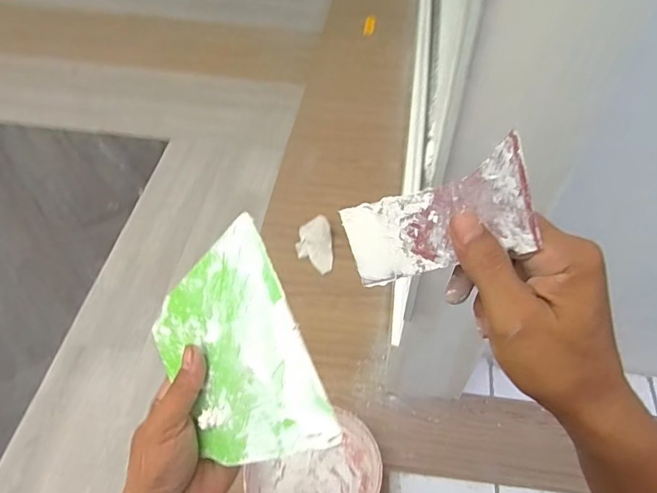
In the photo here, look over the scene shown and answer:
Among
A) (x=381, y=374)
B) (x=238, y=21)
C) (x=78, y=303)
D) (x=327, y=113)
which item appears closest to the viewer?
(x=381, y=374)

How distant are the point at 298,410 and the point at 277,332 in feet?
0.182

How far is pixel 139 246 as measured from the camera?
105.4 centimetres

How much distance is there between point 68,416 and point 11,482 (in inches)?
4.65

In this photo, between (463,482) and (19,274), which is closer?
(463,482)

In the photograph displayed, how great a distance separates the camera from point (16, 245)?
1.053m

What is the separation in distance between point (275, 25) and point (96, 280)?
3.612ft

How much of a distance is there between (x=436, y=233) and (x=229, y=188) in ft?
3.089

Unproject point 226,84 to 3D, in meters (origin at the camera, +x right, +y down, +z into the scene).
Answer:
(-0.295, -0.474, 1.489)

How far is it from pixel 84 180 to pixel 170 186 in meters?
0.204

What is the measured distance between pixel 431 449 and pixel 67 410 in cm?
62.8

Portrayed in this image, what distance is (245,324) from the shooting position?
13.84 inches

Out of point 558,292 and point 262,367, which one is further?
point 262,367

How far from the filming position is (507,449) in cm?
75.5

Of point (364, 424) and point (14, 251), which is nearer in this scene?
point (364, 424)

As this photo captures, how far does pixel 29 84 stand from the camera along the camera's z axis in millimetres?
1471

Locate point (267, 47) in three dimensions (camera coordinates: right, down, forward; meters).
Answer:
(-0.191, -0.637, 1.626)

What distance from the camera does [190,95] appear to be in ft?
4.661

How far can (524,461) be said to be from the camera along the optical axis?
0.737 m

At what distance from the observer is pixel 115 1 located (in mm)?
1783

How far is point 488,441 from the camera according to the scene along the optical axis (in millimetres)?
770

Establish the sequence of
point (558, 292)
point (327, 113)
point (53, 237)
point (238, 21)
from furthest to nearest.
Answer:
1. point (238, 21)
2. point (327, 113)
3. point (53, 237)
4. point (558, 292)

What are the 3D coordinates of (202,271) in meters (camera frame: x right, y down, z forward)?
(-0.095, 0.021, 0.375)
